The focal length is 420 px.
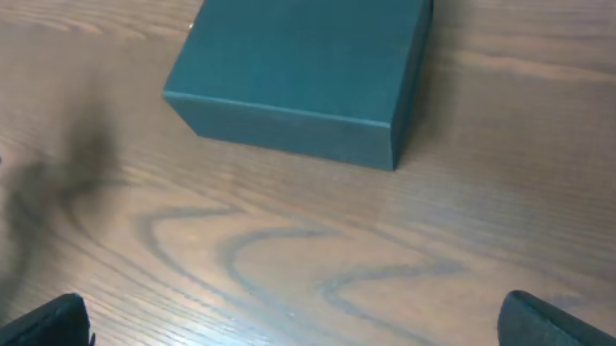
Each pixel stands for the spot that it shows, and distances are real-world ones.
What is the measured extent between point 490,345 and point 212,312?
220 mm

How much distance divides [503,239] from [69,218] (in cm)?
41.5

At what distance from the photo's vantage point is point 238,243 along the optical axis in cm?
38.2

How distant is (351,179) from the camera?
382 mm

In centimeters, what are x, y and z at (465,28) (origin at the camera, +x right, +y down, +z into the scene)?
(15.3, -14.1, 41.8)

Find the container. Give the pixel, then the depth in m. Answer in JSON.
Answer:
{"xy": [311, 48], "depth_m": 0.345}

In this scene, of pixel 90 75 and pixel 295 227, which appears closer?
pixel 295 227

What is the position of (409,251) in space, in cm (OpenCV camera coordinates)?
(8.1, 6.3, 34.7)

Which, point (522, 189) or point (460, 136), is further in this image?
point (460, 136)

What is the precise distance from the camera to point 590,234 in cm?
32.3

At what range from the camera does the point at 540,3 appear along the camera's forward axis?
41.0 centimetres

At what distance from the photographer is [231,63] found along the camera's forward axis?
35.8 cm

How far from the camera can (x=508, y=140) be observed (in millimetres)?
364

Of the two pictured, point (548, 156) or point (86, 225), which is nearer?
point (548, 156)

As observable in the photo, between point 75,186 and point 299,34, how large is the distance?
296 mm

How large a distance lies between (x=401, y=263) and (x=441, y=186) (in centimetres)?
7.4

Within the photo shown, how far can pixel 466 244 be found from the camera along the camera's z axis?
0.339 m

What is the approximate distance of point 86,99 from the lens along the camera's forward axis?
49.7 centimetres
